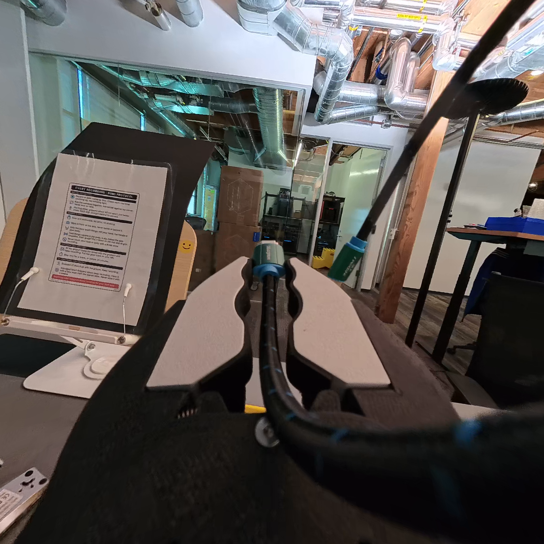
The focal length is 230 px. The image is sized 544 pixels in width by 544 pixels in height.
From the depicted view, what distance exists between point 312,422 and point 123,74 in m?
4.515

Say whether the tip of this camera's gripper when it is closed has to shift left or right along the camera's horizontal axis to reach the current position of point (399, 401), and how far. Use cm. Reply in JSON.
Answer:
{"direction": "right", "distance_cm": 3.5}

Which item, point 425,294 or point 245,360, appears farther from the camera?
point 425,294

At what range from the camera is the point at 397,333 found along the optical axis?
8.441 ft

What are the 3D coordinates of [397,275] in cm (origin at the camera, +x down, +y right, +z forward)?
(3.9, 148.6, 270.0)

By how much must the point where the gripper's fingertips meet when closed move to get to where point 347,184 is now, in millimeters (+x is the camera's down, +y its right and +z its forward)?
(-1882, 1627, 4787)

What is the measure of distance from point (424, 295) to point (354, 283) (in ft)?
8.777

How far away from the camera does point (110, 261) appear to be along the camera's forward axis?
0.401 metres

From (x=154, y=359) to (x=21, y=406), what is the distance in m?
0.532

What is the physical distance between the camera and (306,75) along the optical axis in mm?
2299

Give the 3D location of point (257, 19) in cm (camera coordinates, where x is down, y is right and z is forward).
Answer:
(-229.7, -13.0, 208.1)

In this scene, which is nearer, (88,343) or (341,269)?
(341,269)

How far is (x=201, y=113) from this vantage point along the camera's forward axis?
4.057 metres

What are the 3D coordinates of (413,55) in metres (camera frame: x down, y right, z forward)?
(-2.383, 1.558, 2.518)

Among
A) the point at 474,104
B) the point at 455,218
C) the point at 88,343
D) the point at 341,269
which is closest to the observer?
the point at 341,269

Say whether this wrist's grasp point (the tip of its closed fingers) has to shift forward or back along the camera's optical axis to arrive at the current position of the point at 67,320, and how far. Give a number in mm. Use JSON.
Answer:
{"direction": "forward", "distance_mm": 238}

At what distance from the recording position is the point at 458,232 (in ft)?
6.342

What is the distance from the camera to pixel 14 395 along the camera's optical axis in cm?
39.9

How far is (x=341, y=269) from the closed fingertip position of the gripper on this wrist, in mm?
50

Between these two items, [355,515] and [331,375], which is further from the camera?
[331,375]

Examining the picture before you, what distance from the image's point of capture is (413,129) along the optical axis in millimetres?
3573

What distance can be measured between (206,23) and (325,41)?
1184 millimetres

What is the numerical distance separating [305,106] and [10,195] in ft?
11.497

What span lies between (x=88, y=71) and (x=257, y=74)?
2.944 m

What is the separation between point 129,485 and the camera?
0.043m

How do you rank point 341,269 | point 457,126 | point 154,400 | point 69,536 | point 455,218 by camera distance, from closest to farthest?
point 69,536
point 154,400
point 341,269
point 457,126
point 455,218

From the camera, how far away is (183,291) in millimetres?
401
